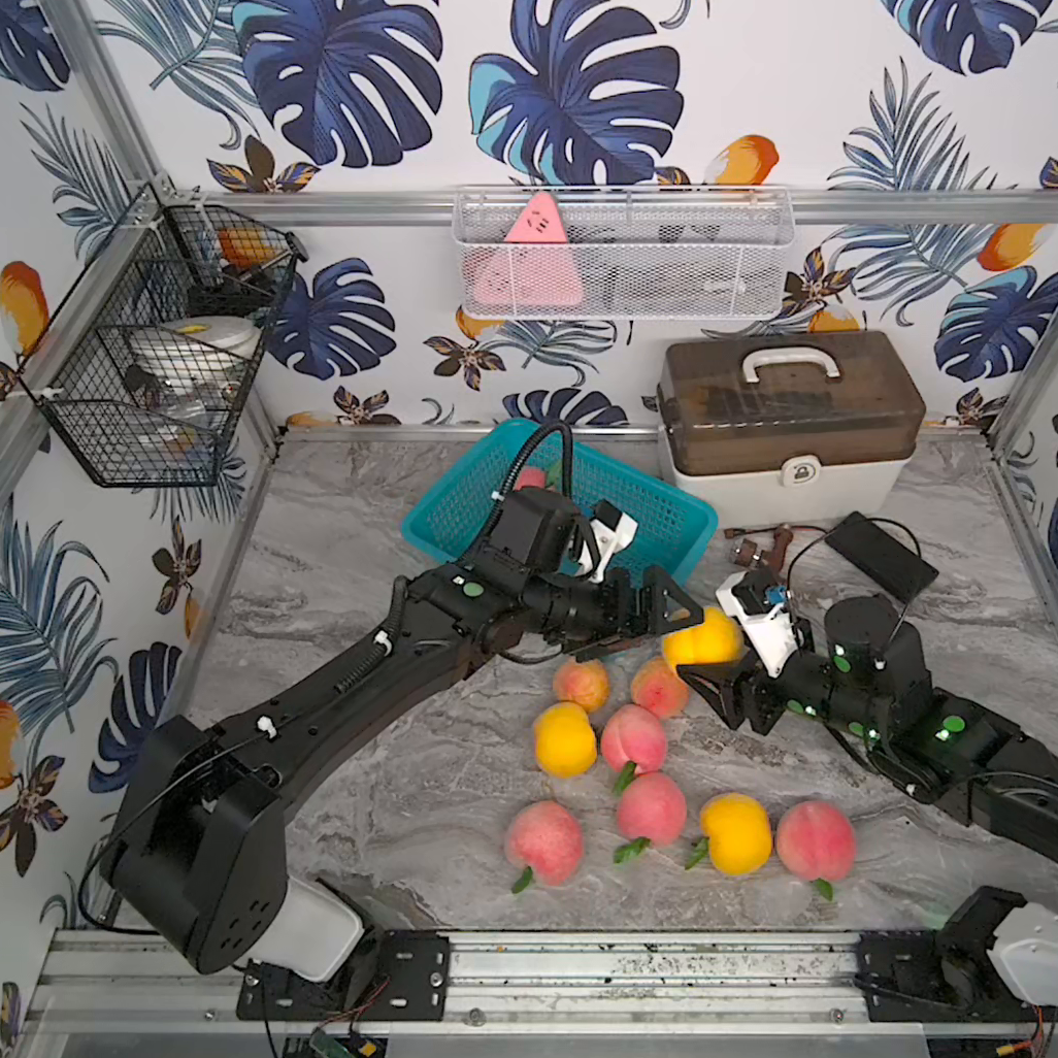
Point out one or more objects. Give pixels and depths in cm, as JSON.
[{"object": "black phone", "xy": [903, 574], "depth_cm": 106.0}, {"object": "pink peach", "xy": [651, 807], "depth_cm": 80.6}, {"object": "brown lidded storage box", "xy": [758, 426], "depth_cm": 95.0}, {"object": "yellow peach front", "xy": [738, 830], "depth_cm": 80.2}, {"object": "yellow peach", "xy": [566, 744], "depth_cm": 85.8}, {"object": "pink triangle card", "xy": [525, 283], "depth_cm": 90.4}]
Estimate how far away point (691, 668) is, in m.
0.732
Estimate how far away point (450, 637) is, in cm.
56.3
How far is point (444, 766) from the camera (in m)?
0.900
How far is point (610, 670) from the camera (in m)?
0.970
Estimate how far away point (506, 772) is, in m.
0.895
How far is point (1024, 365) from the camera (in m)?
1.160
